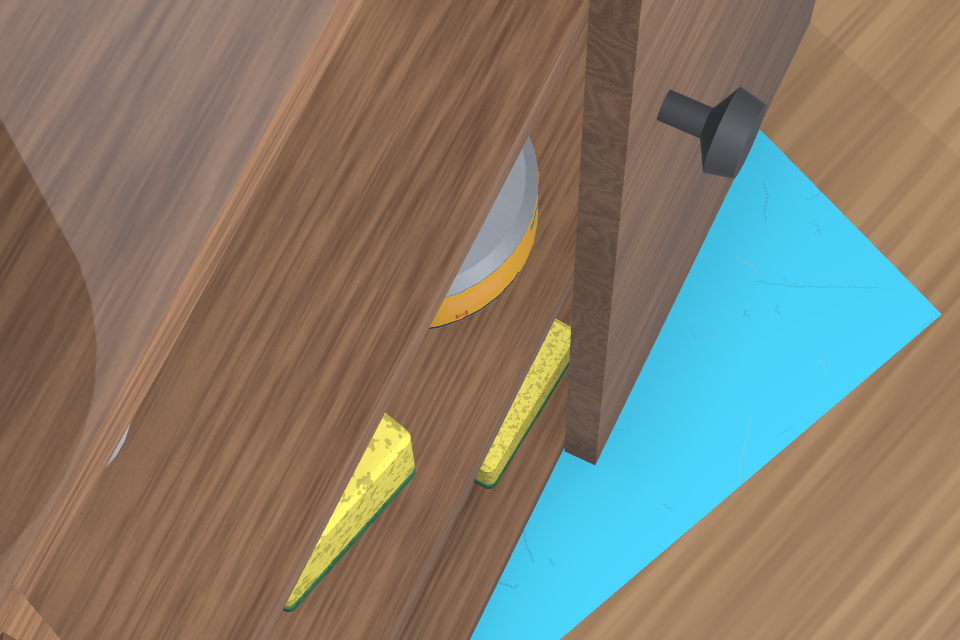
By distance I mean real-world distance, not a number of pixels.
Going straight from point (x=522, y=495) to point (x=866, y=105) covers twenty-three centimetres.
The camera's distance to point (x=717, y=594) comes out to ninety-seven centimetres.
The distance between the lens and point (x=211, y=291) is fifty-nine centimetres.
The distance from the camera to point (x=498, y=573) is ninety-six centimetres.
